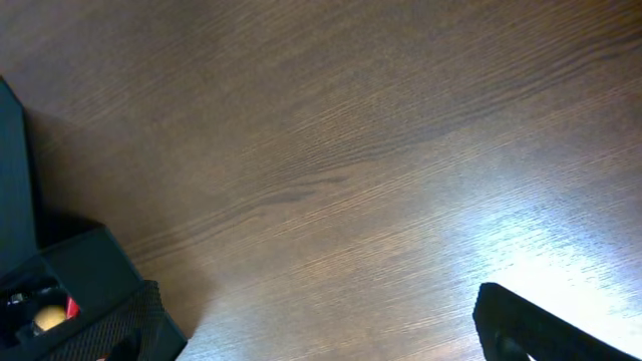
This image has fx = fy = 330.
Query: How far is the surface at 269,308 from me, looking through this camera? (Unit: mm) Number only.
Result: 387
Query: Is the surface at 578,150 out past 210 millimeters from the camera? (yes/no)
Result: Yes.
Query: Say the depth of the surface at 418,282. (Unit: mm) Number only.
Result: 355
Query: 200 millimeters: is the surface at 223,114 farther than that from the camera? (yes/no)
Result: Yes.
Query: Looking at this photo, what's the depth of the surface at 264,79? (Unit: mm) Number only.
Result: 336
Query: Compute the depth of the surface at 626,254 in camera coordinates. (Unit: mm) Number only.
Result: 320
